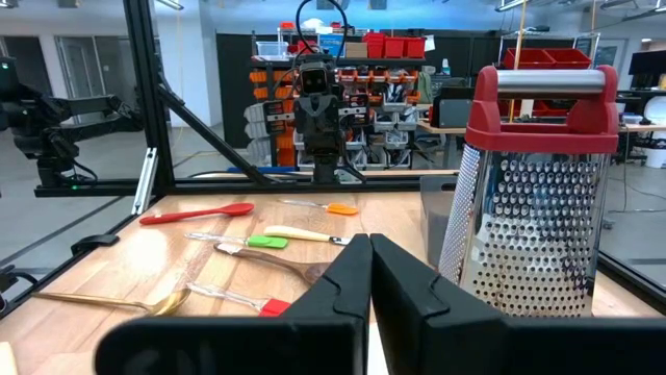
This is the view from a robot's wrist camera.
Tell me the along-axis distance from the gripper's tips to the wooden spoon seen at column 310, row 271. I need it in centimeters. 28.2 centimeters
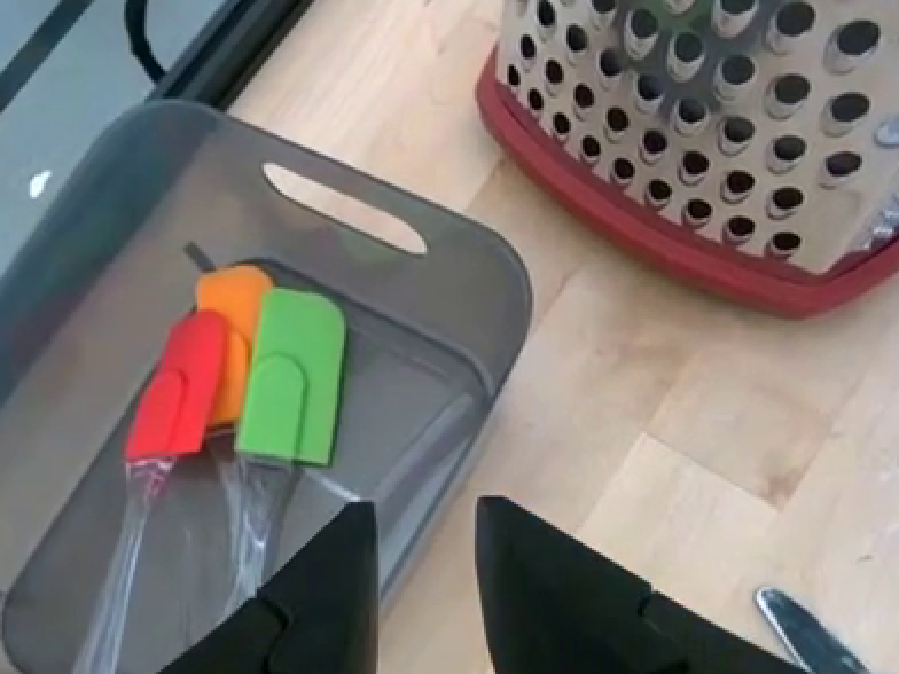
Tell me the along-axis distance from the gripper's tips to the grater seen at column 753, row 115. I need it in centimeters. 9.4 centimeters
